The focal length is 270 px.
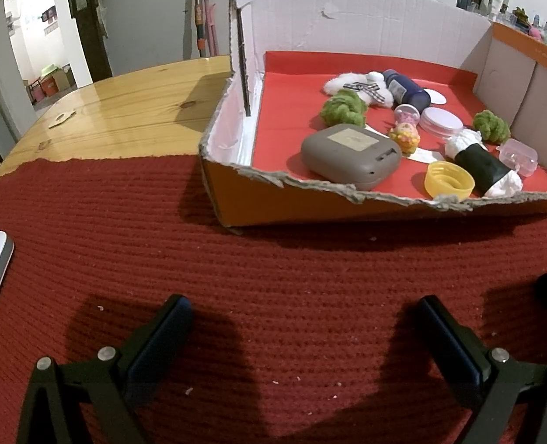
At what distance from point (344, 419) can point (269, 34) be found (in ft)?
0.94

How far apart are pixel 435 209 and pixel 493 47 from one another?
257 millimetres

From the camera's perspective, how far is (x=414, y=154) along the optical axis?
0.504ft

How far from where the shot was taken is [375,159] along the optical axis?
12.1 centimetres

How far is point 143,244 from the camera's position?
13.7cm

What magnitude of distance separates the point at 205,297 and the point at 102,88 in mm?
376

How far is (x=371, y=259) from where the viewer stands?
0.413 feet

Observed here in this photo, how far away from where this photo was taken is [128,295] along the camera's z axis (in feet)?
0.39

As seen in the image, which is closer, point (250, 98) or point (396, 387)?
point (396, 387)

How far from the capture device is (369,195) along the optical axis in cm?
8.6

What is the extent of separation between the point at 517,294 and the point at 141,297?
0.655 ft

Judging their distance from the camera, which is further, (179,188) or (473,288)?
(179,188)

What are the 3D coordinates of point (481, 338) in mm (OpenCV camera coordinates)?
(97, 57, 90)

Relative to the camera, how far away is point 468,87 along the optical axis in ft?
0.71

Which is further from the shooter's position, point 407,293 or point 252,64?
point 252,64

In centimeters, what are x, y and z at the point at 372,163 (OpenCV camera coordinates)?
(4.7, -2.8, 12.0)

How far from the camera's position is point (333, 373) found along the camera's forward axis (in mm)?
95

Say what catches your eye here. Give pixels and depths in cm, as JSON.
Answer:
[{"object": "black roll", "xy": [479, 166], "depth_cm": 12.4}, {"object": "box", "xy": [389, 202], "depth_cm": 8.6}, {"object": "red mat", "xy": [294, 266], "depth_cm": 12.6}, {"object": "wooden table", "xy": [137, 101], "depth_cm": 25.2}]
